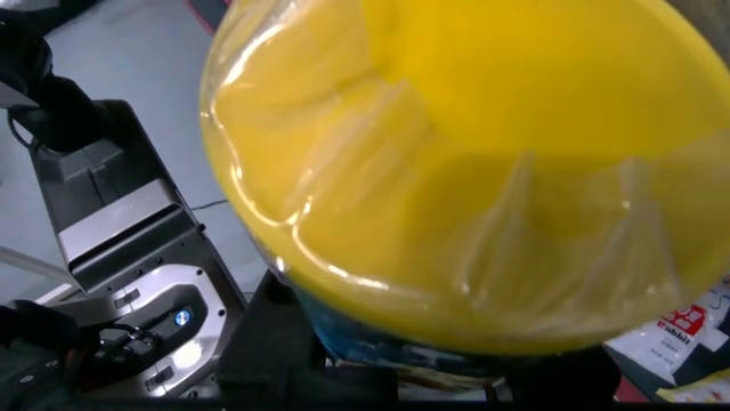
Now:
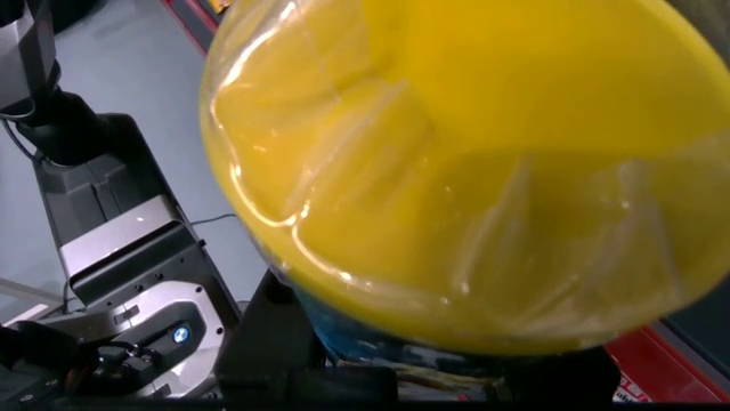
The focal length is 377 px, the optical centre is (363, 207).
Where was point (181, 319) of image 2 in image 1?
[183, 302]
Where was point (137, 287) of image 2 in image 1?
[137, 271]
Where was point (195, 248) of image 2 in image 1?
[195, 232]
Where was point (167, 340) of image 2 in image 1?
[168, 323]
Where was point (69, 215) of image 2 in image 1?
[66, 200]
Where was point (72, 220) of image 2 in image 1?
[69, 206]
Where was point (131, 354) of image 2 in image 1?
[133, 337]
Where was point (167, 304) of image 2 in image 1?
[167, 287]
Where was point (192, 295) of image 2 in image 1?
[193, 277]
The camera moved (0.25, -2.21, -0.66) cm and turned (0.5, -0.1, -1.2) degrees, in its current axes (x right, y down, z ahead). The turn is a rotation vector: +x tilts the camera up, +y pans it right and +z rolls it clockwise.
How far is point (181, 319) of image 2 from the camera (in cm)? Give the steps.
In image 1: (183, 302)
Lens distortion: small
Corrected for the turn = (183, 302) rotated by (-0.5, 0.1, 1.2) degrees = (181, 302)
Parallax in y = 302 - 319 = -17 px
Pixels from centre = 302 - 207 = 95 px
Depth = (focal length × move down - pixels from centre × move ahead) / parallax = (377 × (-2.21) - 95 × (-0.66)) / (-17) = (-833.17 - (-62.7)) / (-17) = -770.47 / (-17) = 45.3 cm
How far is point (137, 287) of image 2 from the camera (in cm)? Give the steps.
In image 1: (137, 271)
Lens distortion: small
Corrected for the turn = (137, 271) rotated by (-0.5, 0.1, 1.2) degrees = (136, 270)
Parallax in y = 270 - 287 = -17 px
Pixels from centre = 270 - 207 = 63 px
Depth = (focal length × move down - pixels from centre × move ahead) / parallax = (377 × (-2.21) - 63 × (-0.66)) / (-17) = (-833.17 - (-41.58)) / (-17) = -791.59 / (-17) = 46.6 cm
